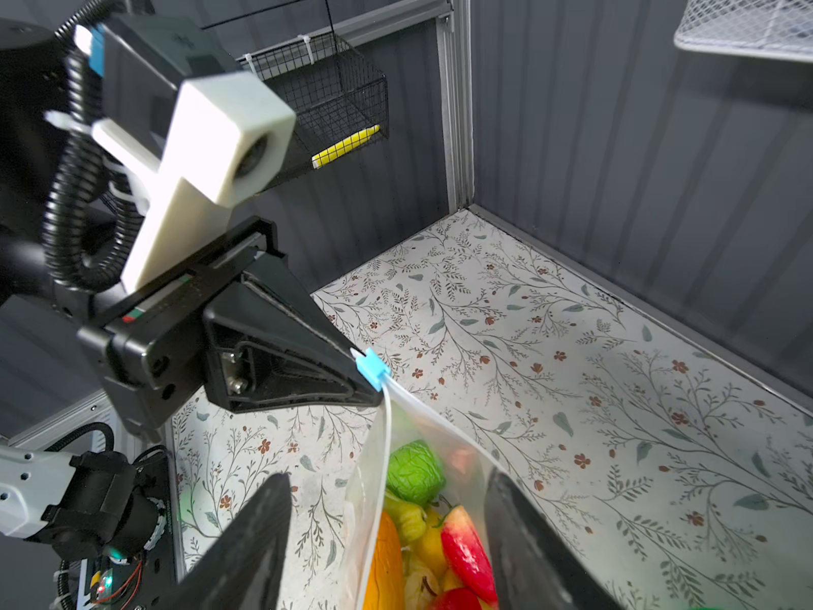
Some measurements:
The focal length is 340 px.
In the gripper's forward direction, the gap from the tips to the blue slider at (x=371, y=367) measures 2 inches.
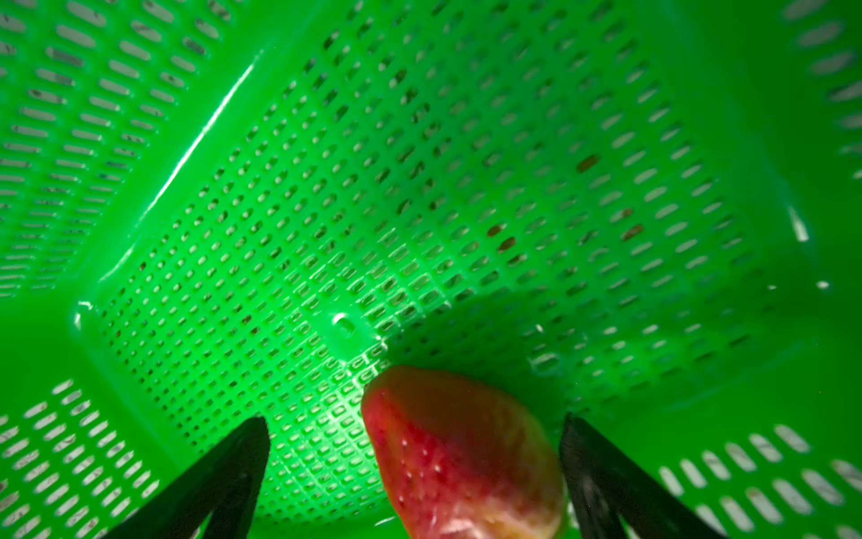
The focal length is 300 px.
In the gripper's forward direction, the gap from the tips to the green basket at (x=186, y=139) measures 3 inches.
